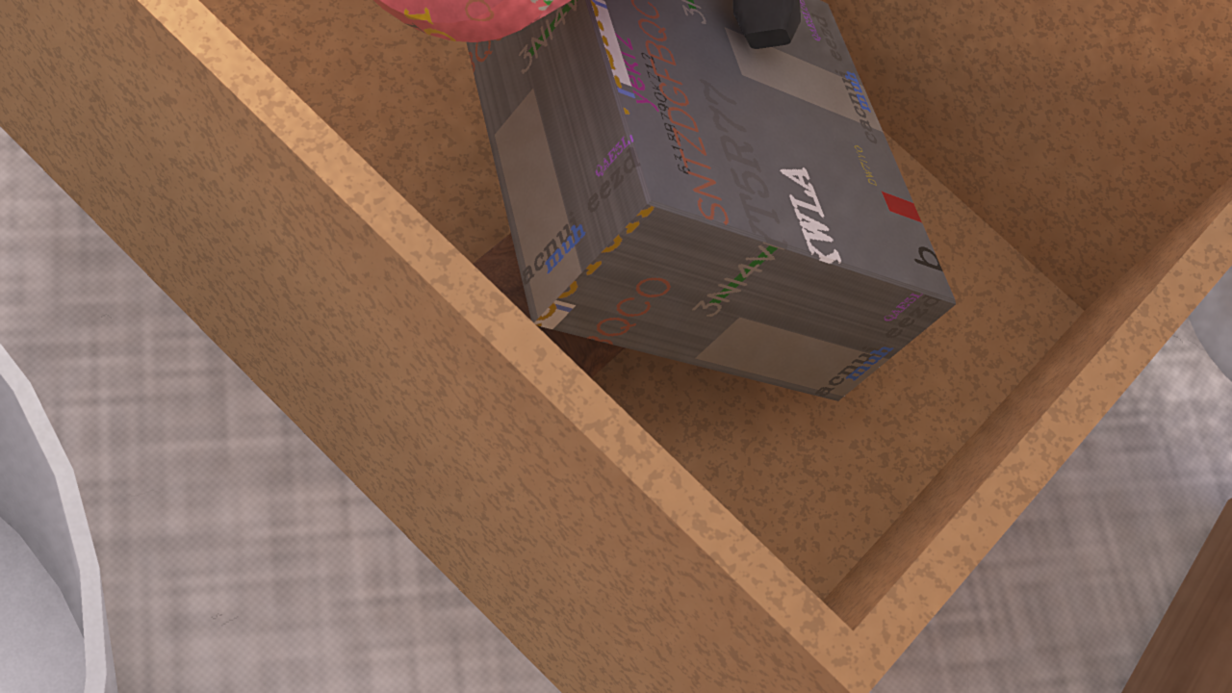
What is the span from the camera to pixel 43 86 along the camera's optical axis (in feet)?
1.192

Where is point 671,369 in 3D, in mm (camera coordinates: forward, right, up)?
(418, 15, -6)

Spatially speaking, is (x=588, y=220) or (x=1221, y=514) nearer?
(x=588, y=220)

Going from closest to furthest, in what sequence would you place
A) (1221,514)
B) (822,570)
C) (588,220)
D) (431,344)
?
1. (431,344)
2. (588,220)
3. (822,570)
4. (1221,514)

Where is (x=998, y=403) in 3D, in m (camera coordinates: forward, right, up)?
(0.436, 0.107, -0.016)

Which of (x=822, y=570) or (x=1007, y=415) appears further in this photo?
(x=822, y=570)

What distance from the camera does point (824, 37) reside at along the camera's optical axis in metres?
0.419

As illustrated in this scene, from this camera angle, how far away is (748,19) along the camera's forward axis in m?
0.379

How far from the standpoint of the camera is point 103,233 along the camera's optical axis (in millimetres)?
402

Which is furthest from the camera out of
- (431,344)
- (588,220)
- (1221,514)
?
(1221,514)

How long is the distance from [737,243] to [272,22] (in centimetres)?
17.2

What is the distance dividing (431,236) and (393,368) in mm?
44

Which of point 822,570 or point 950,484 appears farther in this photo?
point 822,570

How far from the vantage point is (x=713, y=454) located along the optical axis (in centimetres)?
41.0

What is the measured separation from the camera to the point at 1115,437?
1.456ft

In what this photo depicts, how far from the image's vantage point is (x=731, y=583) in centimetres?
27.2

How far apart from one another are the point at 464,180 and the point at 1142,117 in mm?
179

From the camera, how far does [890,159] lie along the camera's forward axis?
0.399 m

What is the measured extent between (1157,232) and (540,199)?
0.175 metres

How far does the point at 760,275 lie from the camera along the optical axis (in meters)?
0.348

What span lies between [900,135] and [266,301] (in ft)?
0.676

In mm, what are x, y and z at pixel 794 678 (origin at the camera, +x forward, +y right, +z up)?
(279, 32, -59)

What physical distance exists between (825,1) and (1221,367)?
0.159 m
